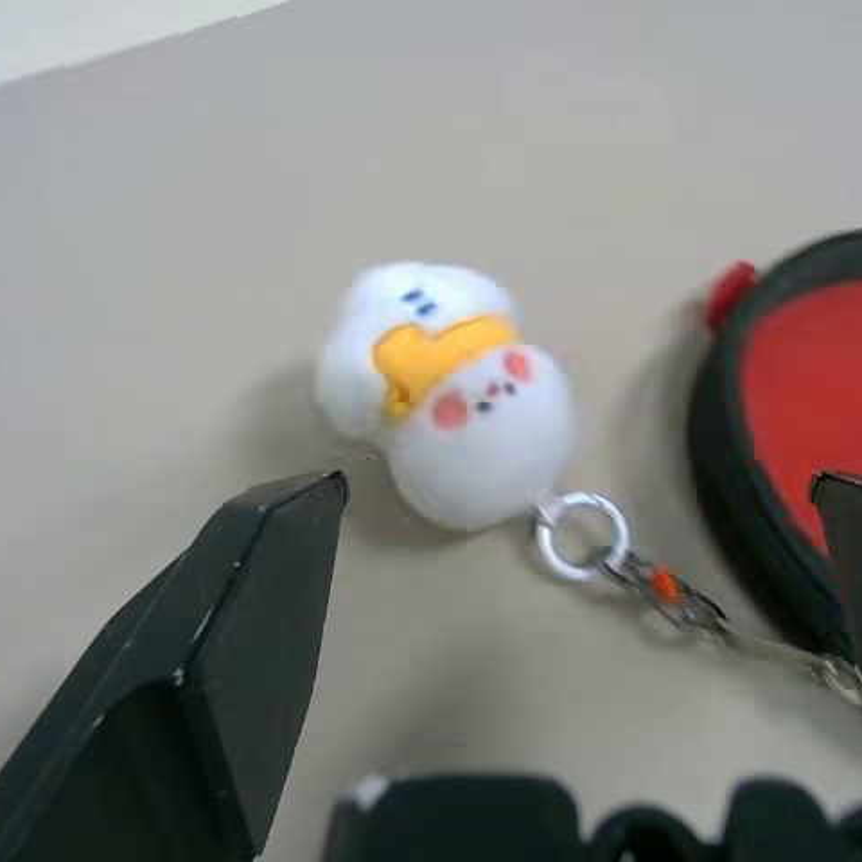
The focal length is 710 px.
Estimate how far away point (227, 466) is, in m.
0.183
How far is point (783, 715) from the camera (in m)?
0.154
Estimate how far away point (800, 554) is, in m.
0.162
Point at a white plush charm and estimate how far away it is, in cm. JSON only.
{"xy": [430, 376], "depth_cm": 16.3}
